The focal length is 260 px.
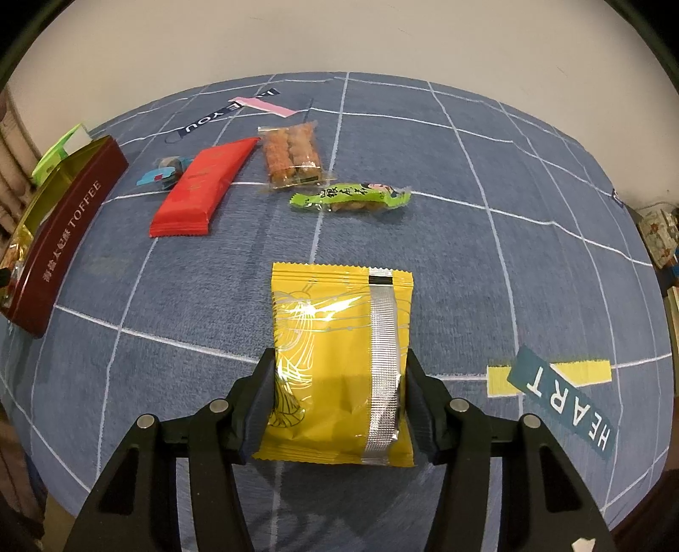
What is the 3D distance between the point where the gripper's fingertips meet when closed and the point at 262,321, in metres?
0.046

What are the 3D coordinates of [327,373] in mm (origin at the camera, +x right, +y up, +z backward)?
(-5, -34, -103)

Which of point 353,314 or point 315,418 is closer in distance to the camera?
point 315,418

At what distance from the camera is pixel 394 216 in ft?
0.542

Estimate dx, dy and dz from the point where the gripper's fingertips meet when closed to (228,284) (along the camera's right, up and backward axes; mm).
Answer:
(-65, 39, -13)

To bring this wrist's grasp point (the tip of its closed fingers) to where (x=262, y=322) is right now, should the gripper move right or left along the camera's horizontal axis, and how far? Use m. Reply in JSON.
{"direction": "left", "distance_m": 0.041}

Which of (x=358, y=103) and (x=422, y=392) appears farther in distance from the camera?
(x=358, y=103)

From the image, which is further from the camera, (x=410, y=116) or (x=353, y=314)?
(x=410, y=116)

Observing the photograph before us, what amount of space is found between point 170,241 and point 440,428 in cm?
19.2

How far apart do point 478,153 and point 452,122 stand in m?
0.062

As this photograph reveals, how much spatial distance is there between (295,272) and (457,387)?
10.2cm

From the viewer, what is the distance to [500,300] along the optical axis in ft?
0.453

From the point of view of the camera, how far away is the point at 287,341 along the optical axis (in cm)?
11.1

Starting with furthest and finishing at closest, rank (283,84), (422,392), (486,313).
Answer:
1. (283,84)
2. (486,313)
3. (422,392)

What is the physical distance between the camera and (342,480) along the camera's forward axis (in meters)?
0.097

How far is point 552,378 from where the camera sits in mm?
114

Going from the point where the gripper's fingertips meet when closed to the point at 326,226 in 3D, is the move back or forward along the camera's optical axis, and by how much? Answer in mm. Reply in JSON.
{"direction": "forward", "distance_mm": 32}

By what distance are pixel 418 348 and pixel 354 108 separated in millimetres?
257

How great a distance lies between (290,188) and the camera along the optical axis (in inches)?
6.94

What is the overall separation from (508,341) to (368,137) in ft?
0.659

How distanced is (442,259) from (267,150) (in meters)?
0.153

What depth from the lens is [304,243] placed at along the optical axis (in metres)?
0.155

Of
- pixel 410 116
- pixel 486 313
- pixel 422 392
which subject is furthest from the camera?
pixel 410 116

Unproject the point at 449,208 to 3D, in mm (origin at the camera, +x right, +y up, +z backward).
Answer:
(80, 58, -170)

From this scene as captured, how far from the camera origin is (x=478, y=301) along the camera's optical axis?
0.453 ft

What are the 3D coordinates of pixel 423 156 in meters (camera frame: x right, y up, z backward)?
(0.074, 0.116, -0.198)

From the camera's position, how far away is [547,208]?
0.179 meters
